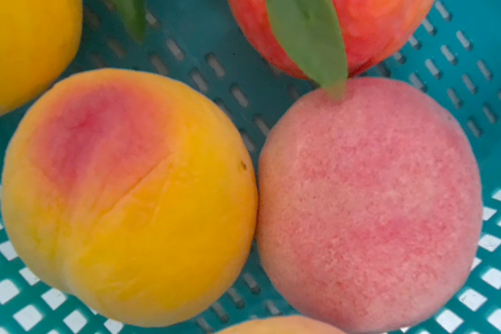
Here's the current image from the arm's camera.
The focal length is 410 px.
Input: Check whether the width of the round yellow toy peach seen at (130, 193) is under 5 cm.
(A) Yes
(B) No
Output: (B) No
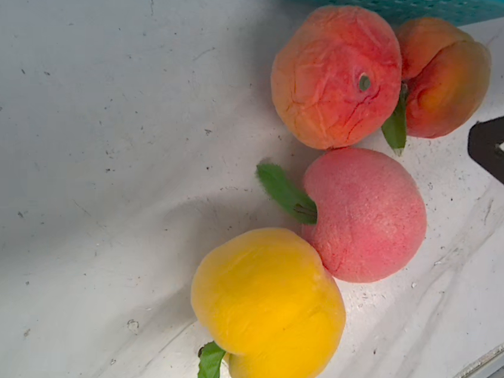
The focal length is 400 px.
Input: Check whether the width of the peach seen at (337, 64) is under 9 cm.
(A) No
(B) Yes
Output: (B) Yes
